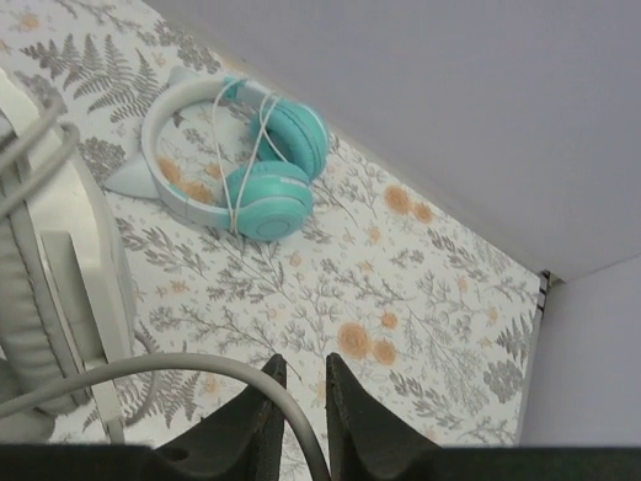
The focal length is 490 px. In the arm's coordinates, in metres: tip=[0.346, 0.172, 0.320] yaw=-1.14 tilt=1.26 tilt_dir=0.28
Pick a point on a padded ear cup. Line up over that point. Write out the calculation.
Padded ear cup: pixel (6, 258)
Going straight down, the gripper lands at: (155, 437)
Error right in the image: about -0.093 m
Error up in the image: about 0.039 m
Image right, in the arm's axes = (cos(yaw), sin(yaw)) = (cos(-1.14), sin(-1.14)) = (0.418, -0.909)
Image up, in the arm's axes = (-sin(yaw), cos(yaw)) = (0.909, 0.418)
Move = error right * image right + error up * image up = -0.093 * (0.418, -0.909) + 0.039 * (0.909, 0.418) = (-0.003, 0.101) m
Goal = tip + move = (0.346, 0.172) + (-0.003, 0.101) = (0.343, 0.273) m
Distance to move = sqrt((-0.003)^2 + 0.101^2) = 0.101 m
Lined up to begin with (within 0.02 m)? 0.101 >= 0.02, so no
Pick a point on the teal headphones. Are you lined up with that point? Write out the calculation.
Teal headphones: pixel (268, 191)
Going straight down, the gripper lands at: (155, 437)
Error right in the image: about 0.065 m
Error up in the image: about 0.214 m
Image right, in the arm's axes = (cos(yaw), sin(yaw)) = (cos(-1.14), sin(-1.14)) = (0.418, -0.909)
Image up, in the arm's axes = (-sin(yaw), cos(yaw)) = (0.909, 0.418)
Move = error right * image right + error up * image up = 0.065 * (0.418, -0.909) + 0.214 * (0.909, 0.418) = (0.222, 0.030) m
Goal = tip + move = (0.346, 0.172) + (0.222, 0.030) = (0.568, 0.202) m
Distance to move = sqrt(0.222^2 + 0.030^2) = 0.224 m
Lined up (within 0.02 m)? 0.224 >= 0.02, so no
